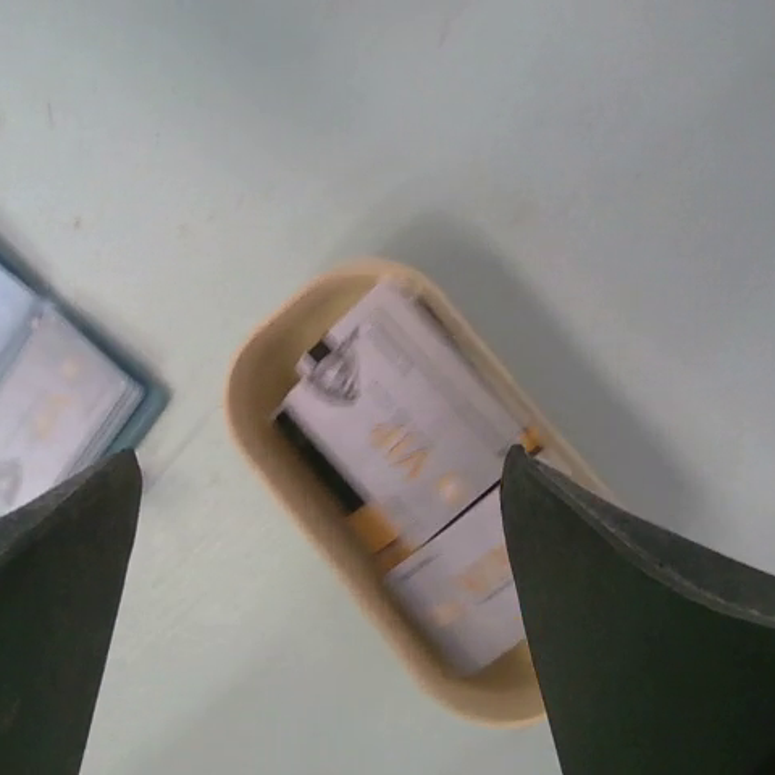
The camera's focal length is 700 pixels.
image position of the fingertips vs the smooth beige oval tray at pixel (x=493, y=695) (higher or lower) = higher
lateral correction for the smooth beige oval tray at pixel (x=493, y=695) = right
